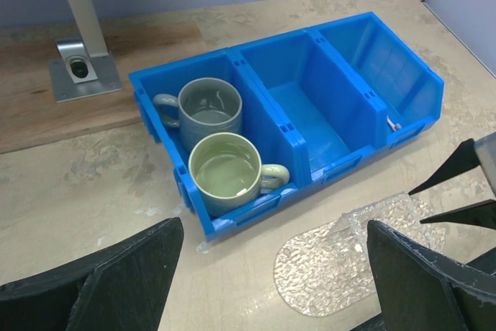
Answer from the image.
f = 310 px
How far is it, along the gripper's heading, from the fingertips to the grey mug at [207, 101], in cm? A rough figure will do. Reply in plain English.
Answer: Only counting the approach direction, the grey mug at [207, 101] is forward of the fingertip plane by 32 centimeters.
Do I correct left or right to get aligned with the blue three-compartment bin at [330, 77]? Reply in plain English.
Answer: Horizontally, the blue three-compartment bin at [330, 77] is offset from the gripper to the right.
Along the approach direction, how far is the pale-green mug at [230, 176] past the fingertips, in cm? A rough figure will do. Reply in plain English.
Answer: Counting only the direction the gripper points, the pale-green mug at [230, 176] is ahead of the jaw tips by 22 centimeters.
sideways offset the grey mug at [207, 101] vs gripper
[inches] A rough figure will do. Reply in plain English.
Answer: The sideways correction needed to align the end effector with the grey mug at [207, 101] is 5 inches left.
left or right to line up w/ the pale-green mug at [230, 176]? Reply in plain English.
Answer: In this image, the pale-green mug at [230, 176] sits on the gripper's left.
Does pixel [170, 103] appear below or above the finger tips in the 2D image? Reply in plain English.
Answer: In the 2D image, pixel [170, 103] is above the finger tips.
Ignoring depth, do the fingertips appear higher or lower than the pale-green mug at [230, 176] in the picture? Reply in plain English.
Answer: In the picture, the fingertips appear lower than the pale-green mug at [230, 176].
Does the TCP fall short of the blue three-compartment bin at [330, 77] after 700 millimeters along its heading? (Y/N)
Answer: N
